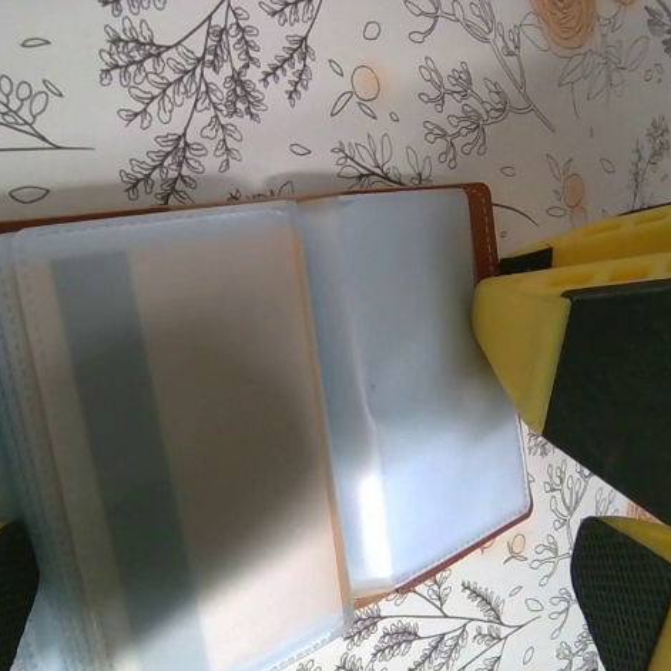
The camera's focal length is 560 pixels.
Relative to the end effector, the credit card falls on the left.
From the hand's current position, the card holder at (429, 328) is to the right.
The in-plane displacement between the gripper axis and the cloth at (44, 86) amounts to 0.05 m to the left and 0.07 m up.
The approach depth from the fingertips to the card holder is about 0.06 m.
To line the gripper up with the credit card in its own frame, it must move 0.01 m up.
Moving straight along its axis, the tool tip reaches the level of the cloth after 0.04 m.
